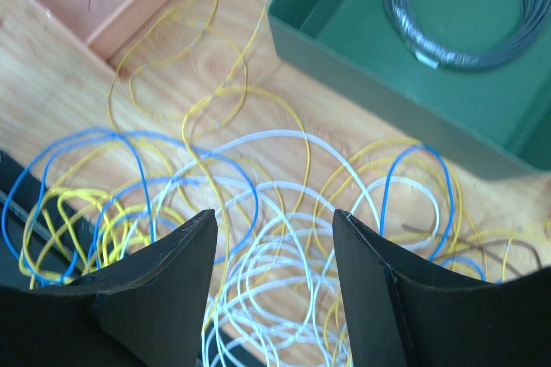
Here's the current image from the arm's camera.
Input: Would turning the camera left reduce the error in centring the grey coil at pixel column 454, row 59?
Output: no
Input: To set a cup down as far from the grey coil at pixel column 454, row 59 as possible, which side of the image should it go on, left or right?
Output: left
